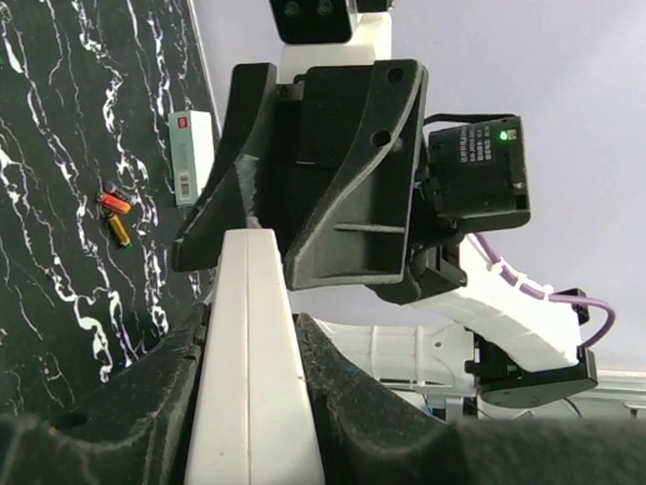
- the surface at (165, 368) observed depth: 9.5 cm
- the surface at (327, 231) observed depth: 21.1 cm
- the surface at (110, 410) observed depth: 7.5 cm
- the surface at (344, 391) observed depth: 8.8 cm
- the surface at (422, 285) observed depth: 40.1 cm
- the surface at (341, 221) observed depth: 22.2 cm
